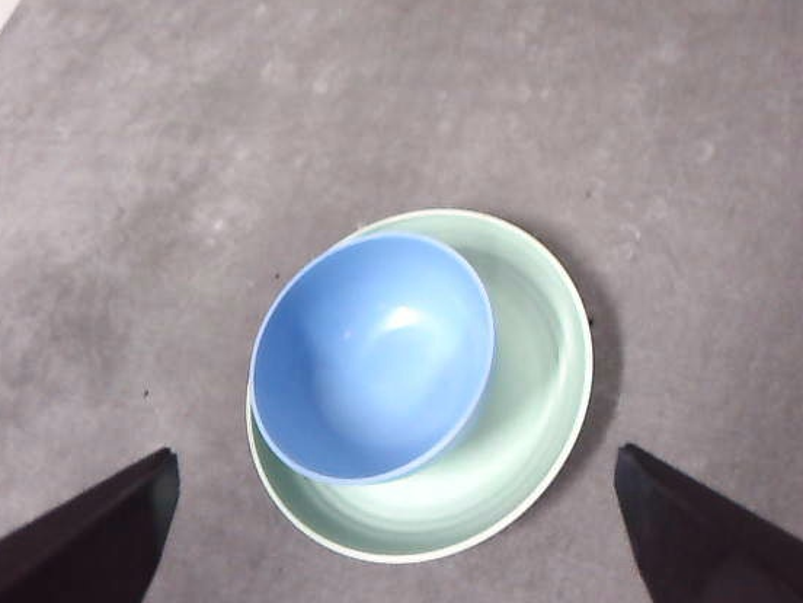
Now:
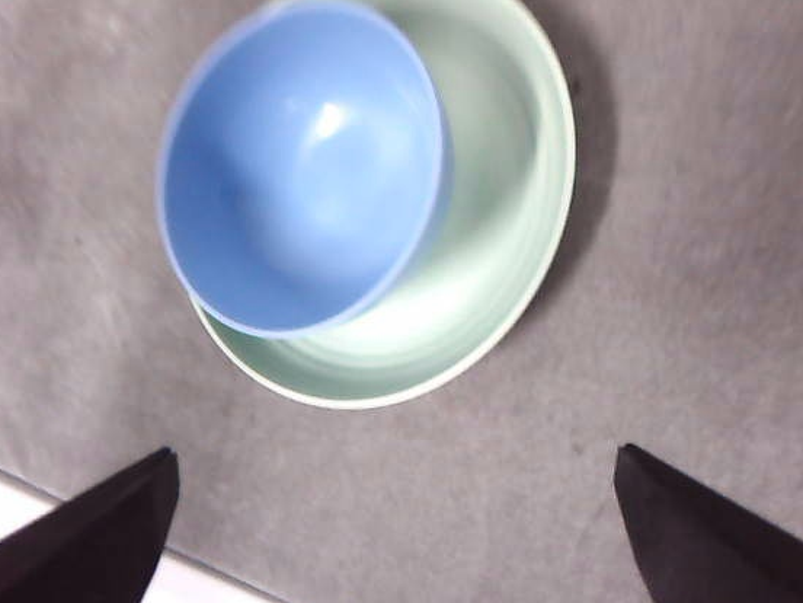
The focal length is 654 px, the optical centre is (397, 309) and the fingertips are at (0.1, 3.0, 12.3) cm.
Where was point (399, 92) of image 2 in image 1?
[460, 308]
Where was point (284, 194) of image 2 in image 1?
[349, 372]
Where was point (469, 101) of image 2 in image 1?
[507, 321]
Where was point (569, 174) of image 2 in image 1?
[588, 383]
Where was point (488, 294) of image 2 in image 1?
[511, 477]
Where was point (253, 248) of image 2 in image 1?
[317, 409]
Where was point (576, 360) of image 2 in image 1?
[586, 544]
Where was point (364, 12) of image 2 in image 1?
[442, 245]
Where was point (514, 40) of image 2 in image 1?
[547, 281]
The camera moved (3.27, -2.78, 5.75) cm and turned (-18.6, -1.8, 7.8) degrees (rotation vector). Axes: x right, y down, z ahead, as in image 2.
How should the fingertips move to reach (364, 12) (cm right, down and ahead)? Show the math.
Same point in image 1: (442, 245)
Lens distortion: small
Without the rotation = (442, 245) rotated by (18.6, 1.8, -7.8) degrees = (442, 8)
Parallax in x = 442 − 364 = 78 px
Pixels from centre = 442 − 397 = 45 px
Depth = (focal length × move right − pixels from centre × move ahead) / parallax = (654 × 3.27 − 45 × 5.75) / 78 = (2138.58 − 258.75) / 78 = 1879.83 / 78 = 24.1 cm
Right of the camera = (x − centre x) × depth / focal length = (364 − 397) × 24.1 / 654 = -1.2 cm
Down from the camera = (y − centre y) × depth / focal length = (12 − 309) × 24.1 / 654 = -10.9 cm
From the fingertips = (right, down, depth) − fingertips = (-1.2, -10.9, 24.1) − (0.1, 3.0, 12.3) = (-1.3, -13.9, 11.8) cm
Is that point where the fingertips would close? no
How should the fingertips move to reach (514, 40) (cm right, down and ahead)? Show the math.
Same point in image 1: (547, 281)
Lens distortion: small
Without the rotation = (547, 281) rotated by (18.6, 1.8, -7.8) degrees = (560, 33)
Parallax in x = 560 − 514 = 46 px
Pixels from centre = 560 − 397 = 163 px
Depth = (focal length × move right − pixels from centre × move ahead) / parallax = (654 × 3.27 − 163 × 5.75) / 46 = (2138.58 − 937.25) / 46 = 1201.33 / 46 = 26.1 cm
Right of the camera = (x − centre x) × depth / focal length = (514 − 397) × 26.1 / 654 = 4.7 cm
Down from the camera = (y − centre y) × depth / focal length = (40 − 309) × 26.1 / 654 = -10.7 cm
From the fingertips = (right, down, depth) − fingertips = (4.7, -10.7, 26.1) − (0.1, 3.0, 12.3) = (4.6, -13.7, 13.8) cm
Is that point where the fingertips would close? no
